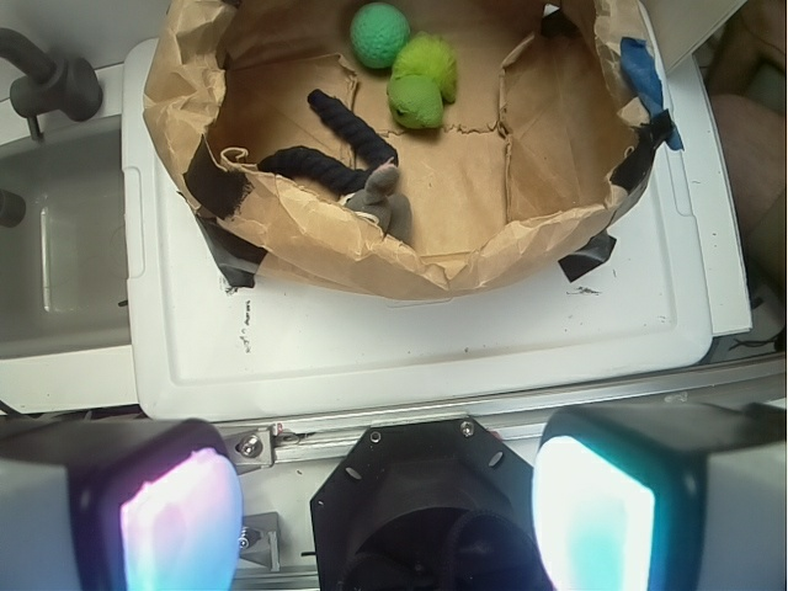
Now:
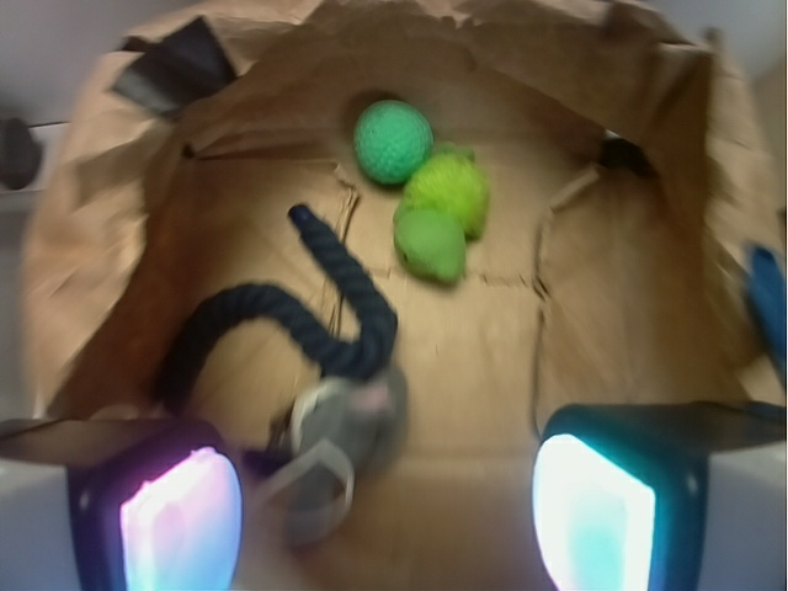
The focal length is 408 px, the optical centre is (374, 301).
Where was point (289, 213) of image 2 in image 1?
[308, 98]
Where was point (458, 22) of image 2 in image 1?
out of view
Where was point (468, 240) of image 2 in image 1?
[445, 102]
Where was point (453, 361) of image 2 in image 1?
[443, 192]
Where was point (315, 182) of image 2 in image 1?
[325, 75]
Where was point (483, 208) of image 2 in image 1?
[452, 74]
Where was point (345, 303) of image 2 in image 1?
[358, 157]
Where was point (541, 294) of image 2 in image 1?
[504, 136]
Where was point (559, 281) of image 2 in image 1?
[517, 125]
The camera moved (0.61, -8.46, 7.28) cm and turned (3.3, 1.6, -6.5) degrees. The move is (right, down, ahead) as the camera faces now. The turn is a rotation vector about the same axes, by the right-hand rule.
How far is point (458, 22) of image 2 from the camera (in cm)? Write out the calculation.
In image 1: out of view, so can't triangulate
Depth ~ 15.5 cm
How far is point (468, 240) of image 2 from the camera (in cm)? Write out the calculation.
In image 1: (445, 102)
Lens distortion: small
Without the rotation = (445, 102) rotated by (-3.3, -1.6, 6.5) degrees = (452, 139)
Parallax in y = 139 - 240 = -101 px
Pixels from centre = 139 - 301 = -162 px
Depth = (focal length * move down - pixels from centre * move ahead) / parallax = (408 * (-8.46) - (-162) * 7.28) / (-101) = (-3451.68 - (-1179.36)) / (-101) = -2272.32 / (-101) = 22.5 cm
